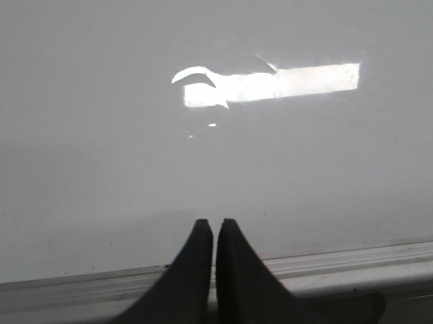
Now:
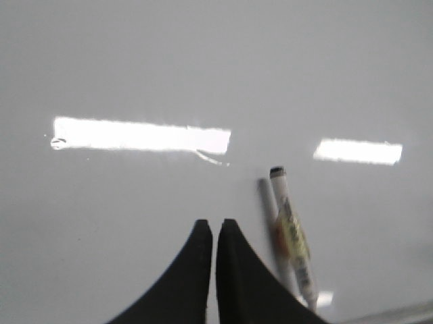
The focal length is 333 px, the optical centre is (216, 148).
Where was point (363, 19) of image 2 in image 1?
out of view
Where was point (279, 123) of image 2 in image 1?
out of view
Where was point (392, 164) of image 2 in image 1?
out of view
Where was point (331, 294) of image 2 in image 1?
out of view
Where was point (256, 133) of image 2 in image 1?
out of view
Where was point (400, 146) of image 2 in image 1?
out of view
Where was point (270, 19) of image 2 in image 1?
out of view
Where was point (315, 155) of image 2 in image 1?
out of view
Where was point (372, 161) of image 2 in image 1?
out of view
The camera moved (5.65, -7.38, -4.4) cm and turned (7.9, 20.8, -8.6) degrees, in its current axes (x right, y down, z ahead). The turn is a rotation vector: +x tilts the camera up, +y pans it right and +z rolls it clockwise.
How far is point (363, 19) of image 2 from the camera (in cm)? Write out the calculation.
Same point in image 1: out of view, so can't triangulate
Estimated depth ≈ 53.3 cm
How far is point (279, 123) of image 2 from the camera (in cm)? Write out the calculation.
Same point in image 1: out of view, so can't triangulate
Estimated depth ≈ 36.0 cm
